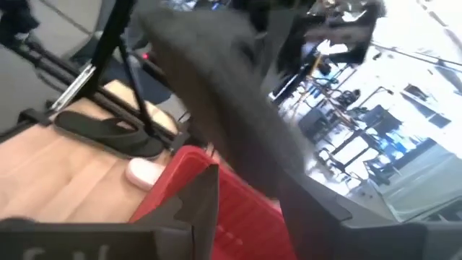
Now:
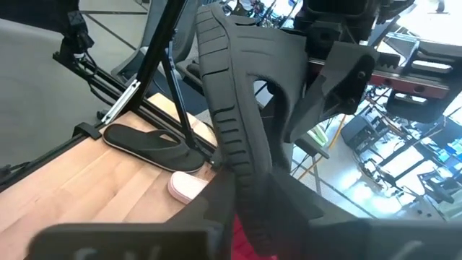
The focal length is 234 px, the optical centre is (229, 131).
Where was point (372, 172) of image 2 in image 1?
[325, 160]
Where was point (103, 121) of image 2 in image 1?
[54, 108]
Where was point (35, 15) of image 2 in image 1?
out of view
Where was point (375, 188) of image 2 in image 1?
[327, 175]
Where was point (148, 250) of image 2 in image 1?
on the gripper
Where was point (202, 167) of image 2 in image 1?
[161, 155]
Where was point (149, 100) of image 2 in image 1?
[104, 86]
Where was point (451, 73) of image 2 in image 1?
moved
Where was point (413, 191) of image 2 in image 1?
[359, 176]
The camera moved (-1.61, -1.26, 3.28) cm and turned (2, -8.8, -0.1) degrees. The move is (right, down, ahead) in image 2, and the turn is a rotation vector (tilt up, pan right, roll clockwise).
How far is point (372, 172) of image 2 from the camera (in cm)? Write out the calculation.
In image 1: (325, 160)
Lens distortion: small
Without the rotation = (325, 160) rotated by (-2, 8.8, 0.1) degrees = (371, 171)
Parallax in x = 371 - 372 = -1 px, too small to triangulate
Depth by eye ≈ 420.5 cm
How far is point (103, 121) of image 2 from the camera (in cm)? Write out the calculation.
In image 1: (54, 108)
Lens distortion: small
Without the rotation = (54, 108) rotated by (-2, 8.8, 0.1) degrees = (105, 118)
Parallax in y = 118 - 121 = -3 px, too small to triangulate
Depth by eye ≈ 63.8 cm
